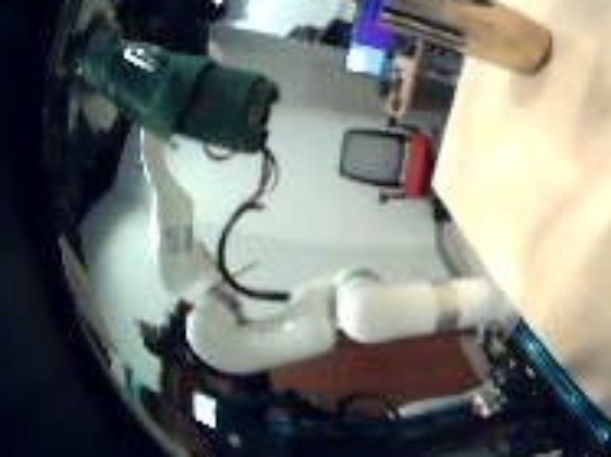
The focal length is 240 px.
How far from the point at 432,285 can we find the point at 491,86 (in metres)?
0.441

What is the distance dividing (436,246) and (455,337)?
0.900 m

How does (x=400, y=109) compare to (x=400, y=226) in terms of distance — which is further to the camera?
(x=400, y=226)

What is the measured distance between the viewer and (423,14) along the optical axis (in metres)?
0.224

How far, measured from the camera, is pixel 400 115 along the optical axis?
126.1 cm

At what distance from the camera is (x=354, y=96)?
2271 mm

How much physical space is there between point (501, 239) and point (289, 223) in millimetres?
2003

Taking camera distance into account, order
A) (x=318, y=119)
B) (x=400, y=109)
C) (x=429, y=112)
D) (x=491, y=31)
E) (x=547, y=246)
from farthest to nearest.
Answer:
(x=318, y=119)
(x=429, y=112)
(x=400, y=109)
(x=547, y=246)
(x=491, y=31)

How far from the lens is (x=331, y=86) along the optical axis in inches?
89.43

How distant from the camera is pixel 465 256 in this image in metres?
1.770

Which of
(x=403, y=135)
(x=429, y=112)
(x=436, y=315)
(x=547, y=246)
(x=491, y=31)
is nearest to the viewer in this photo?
(x=491, y=31)

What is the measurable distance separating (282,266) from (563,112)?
2123 mm

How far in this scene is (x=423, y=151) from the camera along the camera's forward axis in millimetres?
1525

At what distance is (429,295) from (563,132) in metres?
0.354

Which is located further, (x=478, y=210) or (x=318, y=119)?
(x=318, y=119)

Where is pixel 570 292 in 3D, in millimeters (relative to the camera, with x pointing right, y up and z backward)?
(295, -118, -197)

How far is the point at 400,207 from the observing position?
2.329 m

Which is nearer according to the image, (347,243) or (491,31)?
(491,31)

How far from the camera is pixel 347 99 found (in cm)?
230.4

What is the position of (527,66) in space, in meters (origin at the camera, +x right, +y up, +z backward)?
(0.304, 0.240, -0.207)

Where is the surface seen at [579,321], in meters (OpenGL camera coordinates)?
(0.290, -0.158, -0.183)

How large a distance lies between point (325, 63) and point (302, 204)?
51.27 inches

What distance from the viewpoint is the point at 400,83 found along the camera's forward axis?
1.333 m
